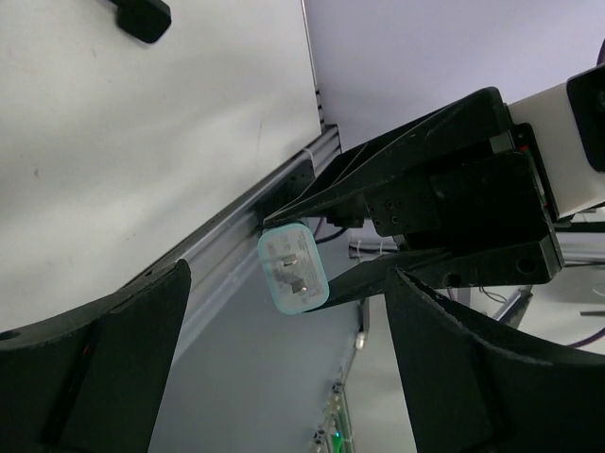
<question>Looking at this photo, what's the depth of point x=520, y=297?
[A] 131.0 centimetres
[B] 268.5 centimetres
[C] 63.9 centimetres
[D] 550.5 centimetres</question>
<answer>C</answer>
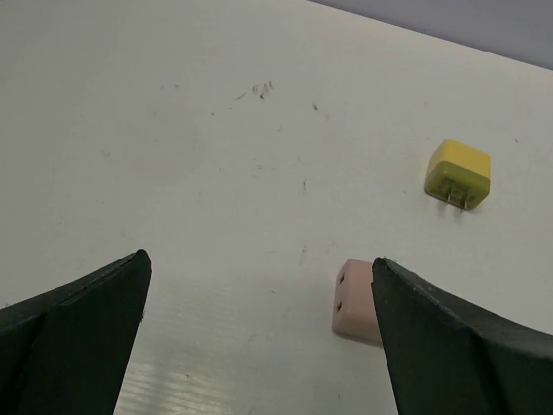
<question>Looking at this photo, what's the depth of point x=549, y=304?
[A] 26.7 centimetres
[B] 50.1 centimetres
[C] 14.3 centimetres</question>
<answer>A</answer>
